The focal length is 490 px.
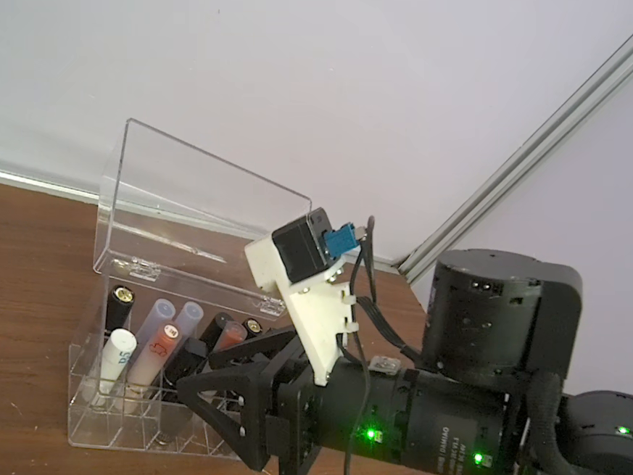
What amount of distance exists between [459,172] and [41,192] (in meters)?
0.602

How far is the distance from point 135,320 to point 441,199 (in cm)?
60.8

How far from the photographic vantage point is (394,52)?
0.634m

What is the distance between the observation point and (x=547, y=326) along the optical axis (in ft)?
0.802

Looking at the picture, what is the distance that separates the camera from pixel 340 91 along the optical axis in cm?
63.5

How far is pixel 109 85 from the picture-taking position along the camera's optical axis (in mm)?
500

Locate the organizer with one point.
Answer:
(120, 432)

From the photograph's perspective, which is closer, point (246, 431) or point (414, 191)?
point (246, 431)

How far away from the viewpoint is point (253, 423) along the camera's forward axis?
283 mm

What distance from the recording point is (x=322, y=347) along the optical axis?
288mm

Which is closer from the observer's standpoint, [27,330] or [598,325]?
[27,330]

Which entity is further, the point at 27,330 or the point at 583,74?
the point at 583,74

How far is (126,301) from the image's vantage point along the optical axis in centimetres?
33.8

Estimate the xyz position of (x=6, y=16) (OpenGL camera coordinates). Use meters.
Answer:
(-0.264, 0.171, -0.421)

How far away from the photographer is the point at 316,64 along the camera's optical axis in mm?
597

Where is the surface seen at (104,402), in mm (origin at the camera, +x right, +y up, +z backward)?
(-158, -114, -330)

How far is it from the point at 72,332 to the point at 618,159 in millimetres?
710

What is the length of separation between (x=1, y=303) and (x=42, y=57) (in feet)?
0.719
